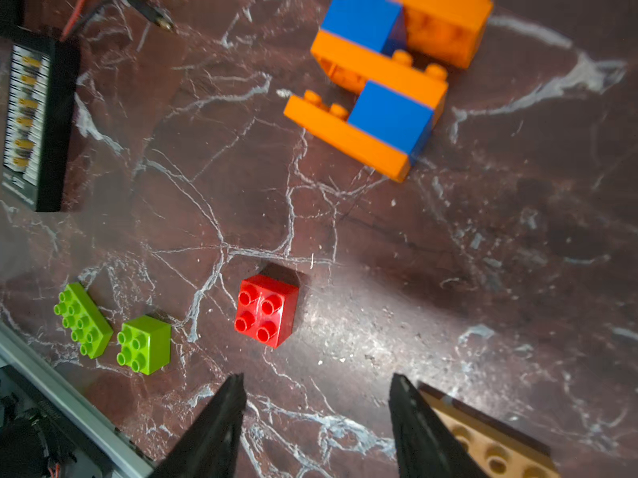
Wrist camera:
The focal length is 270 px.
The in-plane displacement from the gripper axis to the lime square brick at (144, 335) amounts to 0.131 meters to the left and 0.067 meters down.
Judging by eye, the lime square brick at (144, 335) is 0.204 meters from the camera.
